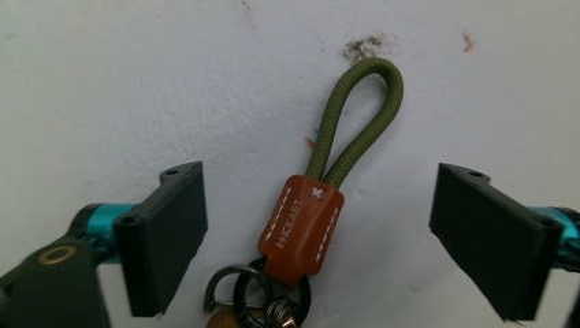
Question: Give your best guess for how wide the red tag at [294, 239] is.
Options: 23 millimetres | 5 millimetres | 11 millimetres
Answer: 23 millimetres

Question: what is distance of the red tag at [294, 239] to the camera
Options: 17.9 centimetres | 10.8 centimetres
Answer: 10.8 centimetres

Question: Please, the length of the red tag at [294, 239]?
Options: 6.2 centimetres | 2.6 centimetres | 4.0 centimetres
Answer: 4.0 centimetres

